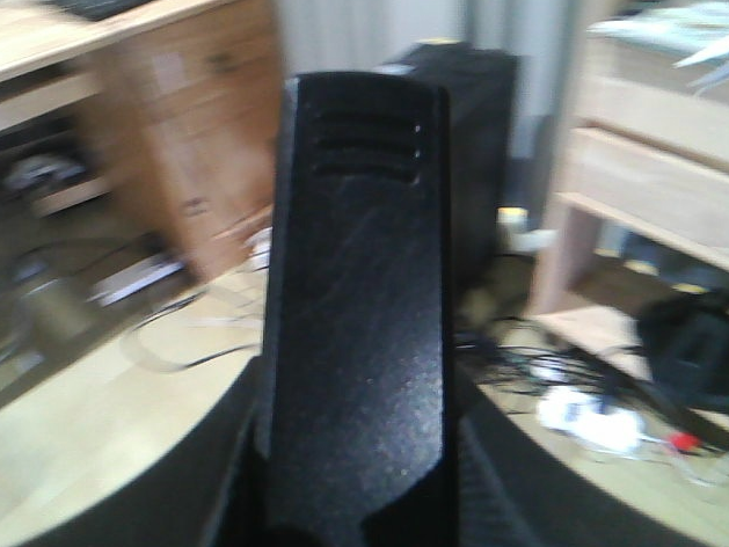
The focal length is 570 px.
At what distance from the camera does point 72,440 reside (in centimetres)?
123.1

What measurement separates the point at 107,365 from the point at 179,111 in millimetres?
629

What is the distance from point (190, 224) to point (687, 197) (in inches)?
43.30

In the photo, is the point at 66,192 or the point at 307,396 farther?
the point at 66,192

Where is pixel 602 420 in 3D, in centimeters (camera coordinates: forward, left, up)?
(117.2, -47.3, -29.1)

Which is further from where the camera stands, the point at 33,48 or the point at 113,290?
the point at 113,290

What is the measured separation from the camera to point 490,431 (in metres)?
0.09

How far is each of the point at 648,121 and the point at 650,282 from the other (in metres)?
0.63

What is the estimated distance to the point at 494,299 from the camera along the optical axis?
1459 mm

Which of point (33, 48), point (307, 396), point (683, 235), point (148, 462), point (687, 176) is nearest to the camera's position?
point (307, 396)

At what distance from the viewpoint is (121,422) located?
126.0 cm

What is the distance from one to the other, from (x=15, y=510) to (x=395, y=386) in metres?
1.31

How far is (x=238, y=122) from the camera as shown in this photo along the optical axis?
4.629 feet

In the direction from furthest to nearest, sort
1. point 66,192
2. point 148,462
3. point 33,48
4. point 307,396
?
1. point 66,192
2. point 148,462
3. point 33,48
4. point 307,396

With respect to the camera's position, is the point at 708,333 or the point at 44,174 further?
the point at 44,174

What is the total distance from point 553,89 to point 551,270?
1.557ft

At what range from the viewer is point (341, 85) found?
11.0cm

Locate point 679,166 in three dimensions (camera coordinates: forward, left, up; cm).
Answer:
(78.5, -42.7, 14.6)

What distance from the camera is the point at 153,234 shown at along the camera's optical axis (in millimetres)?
1673

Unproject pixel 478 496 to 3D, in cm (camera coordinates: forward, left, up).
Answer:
(8.7, -1.7, -3.3)

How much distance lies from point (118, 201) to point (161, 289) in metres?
0.37

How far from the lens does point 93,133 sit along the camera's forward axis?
1.53m

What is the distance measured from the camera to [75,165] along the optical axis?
5.915 ft
